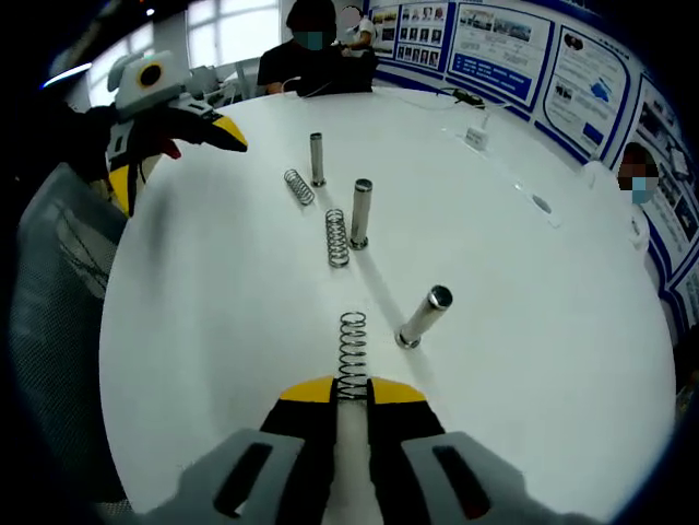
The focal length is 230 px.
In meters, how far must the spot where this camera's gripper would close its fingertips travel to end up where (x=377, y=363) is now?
0.01

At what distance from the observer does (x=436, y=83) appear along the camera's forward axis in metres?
1.97

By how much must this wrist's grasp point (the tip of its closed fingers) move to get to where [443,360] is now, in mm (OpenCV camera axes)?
(55, -3, 8)

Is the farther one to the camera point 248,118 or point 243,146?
point 248,118

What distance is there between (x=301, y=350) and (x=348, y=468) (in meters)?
0.08

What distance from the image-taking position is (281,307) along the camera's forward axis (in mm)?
149

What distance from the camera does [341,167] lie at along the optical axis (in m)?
0.25

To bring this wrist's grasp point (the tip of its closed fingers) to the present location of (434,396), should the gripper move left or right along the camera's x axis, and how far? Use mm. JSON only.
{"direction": "right", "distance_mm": 46}

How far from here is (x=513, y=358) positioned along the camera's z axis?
0.438 feet

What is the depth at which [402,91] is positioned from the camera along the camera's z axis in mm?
609

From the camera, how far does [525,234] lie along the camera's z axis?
0.701 feet

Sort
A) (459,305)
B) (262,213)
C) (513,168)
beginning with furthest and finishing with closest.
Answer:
(513,168), (262,213), (459,305)

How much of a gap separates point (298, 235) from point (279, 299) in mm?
59

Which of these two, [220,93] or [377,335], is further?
[220,93]

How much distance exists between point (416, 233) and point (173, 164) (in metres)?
0.40

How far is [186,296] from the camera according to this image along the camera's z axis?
14.6 cm

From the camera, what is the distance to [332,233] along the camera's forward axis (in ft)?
0.62

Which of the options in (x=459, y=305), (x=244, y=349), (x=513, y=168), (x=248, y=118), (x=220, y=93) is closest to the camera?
(x=244, y=349)

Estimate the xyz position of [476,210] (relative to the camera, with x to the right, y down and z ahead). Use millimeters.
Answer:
(139, -67, 227)

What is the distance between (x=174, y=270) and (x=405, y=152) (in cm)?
31.5

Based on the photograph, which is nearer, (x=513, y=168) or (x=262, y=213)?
(x=262, y=213)

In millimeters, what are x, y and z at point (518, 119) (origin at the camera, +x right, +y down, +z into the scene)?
(1471, -1342, 1322)

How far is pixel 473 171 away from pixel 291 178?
25.4 cm

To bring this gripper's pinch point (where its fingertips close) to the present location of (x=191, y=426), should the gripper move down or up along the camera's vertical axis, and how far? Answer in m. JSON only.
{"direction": "down", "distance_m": 0.038}

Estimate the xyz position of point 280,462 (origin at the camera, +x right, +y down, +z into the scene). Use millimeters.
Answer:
(-20, 53, 45)

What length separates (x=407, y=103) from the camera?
0.49 meters

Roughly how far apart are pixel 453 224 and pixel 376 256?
0.304 feet
